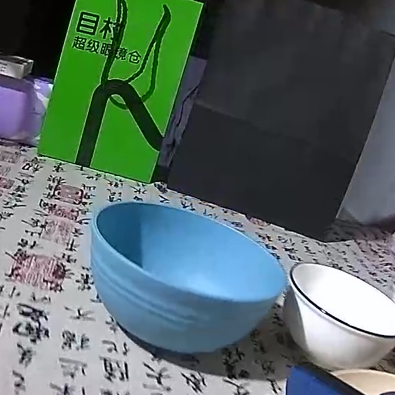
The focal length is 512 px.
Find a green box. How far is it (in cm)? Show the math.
Pixel: (120, 69)
Opposite edges: (58, 61), (177, 93)
Size in pixels = sqrt((177 - 58)**2 + (93 - 61)**2) = 123 px
True size ~ 17.7 cm
Depth = focal length * true size / size in pixels = 512 * 17.7 / 123 = 73.7 cm
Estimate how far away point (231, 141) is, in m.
0.721
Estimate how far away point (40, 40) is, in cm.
414.9
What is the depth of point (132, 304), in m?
0.335
